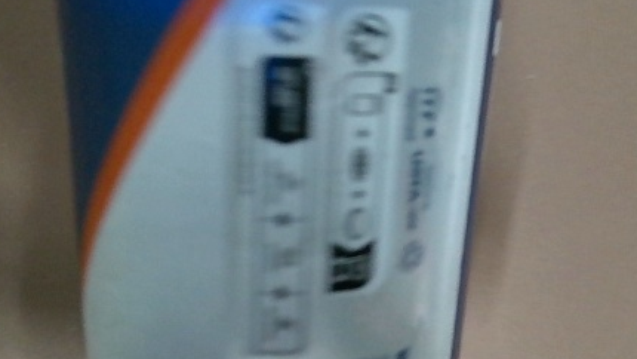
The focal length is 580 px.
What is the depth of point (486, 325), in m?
0.174
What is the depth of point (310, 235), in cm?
8.9
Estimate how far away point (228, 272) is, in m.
0.088
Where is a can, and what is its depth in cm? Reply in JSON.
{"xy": [279, 8], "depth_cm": 7.9}
